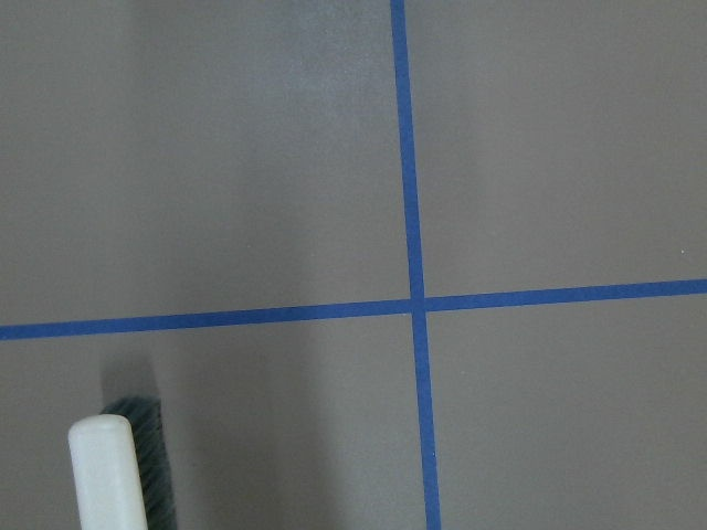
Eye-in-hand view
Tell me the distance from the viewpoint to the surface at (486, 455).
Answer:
around 352 millimeters
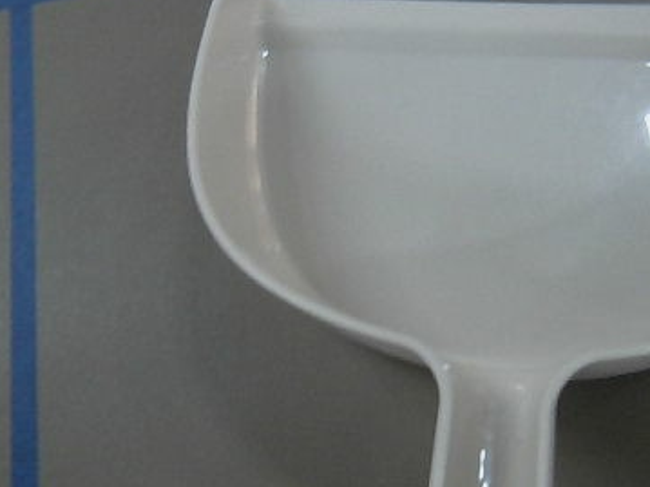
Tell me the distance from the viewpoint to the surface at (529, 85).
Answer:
around 314 millimeters
